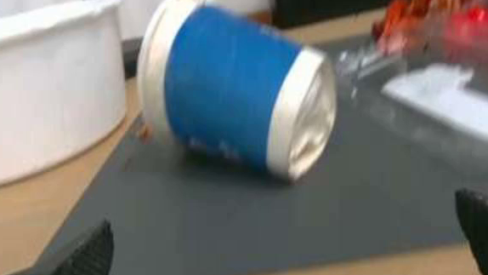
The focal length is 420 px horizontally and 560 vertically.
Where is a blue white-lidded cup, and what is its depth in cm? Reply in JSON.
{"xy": [234, 95], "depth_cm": 24.7}
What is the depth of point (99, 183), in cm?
30.9
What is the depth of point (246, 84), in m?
0.24
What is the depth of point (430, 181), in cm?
22.4
